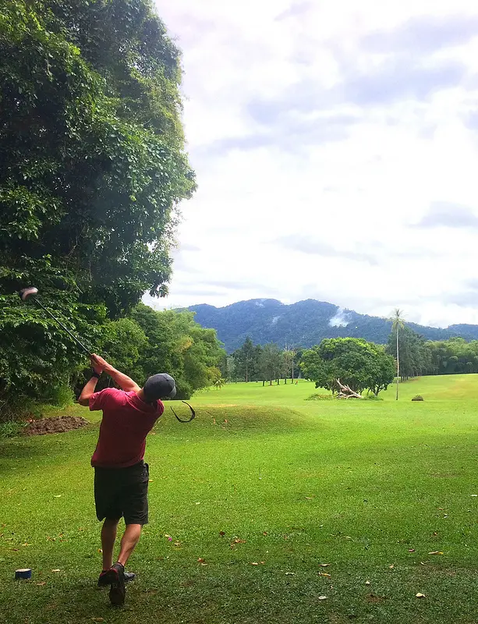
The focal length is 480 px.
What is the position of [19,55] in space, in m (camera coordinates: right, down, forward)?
(-5.12, -5.99, 11.30)

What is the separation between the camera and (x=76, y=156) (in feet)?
41.2

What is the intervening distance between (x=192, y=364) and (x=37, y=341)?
35.0 meters

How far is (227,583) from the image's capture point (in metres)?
4.79

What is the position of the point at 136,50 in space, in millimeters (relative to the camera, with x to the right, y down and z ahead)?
(-3367, -8557, 15812)

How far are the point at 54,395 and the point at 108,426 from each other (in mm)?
17236

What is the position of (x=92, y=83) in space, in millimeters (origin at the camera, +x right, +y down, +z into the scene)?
(-3717, -5783, 12258)

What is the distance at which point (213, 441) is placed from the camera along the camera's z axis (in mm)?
17469

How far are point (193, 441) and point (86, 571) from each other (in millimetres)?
12323

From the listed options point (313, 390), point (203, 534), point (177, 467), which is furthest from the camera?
point (313, 390)

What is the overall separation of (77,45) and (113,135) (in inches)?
146

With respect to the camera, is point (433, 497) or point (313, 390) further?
point (313, 390)

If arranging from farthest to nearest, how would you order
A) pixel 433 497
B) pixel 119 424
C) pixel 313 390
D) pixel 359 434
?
pixel 313 390 → pixel 359 434 → pixel 433 497 → pixel 119 424

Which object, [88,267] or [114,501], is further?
[88,267]

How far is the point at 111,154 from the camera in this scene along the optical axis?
12312 millimetres

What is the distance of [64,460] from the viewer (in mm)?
14156

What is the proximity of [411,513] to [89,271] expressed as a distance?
11.0 meters

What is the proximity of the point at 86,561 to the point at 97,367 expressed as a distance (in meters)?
2.52

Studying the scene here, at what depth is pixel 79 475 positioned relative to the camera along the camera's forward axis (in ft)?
39.0

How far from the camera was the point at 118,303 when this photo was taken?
609 inches

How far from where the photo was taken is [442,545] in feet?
19.9

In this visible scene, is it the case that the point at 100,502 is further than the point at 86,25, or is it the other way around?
the point at 86,25

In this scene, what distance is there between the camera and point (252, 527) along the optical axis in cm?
713
